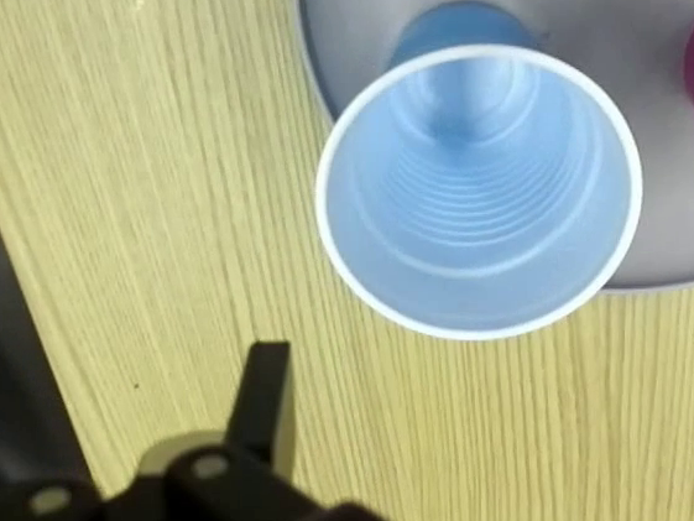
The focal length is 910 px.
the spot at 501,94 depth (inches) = 14
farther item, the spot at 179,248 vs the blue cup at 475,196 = spot at 179,248
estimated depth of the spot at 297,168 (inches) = 15
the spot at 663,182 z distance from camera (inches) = 15
